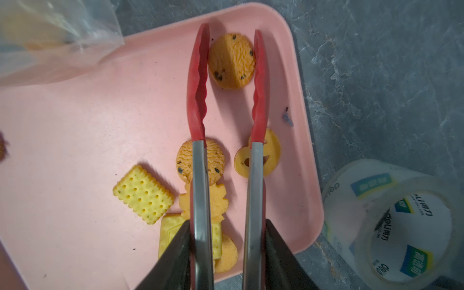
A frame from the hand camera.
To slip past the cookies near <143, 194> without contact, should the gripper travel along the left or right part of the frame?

right

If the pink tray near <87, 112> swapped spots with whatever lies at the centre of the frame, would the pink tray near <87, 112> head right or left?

right

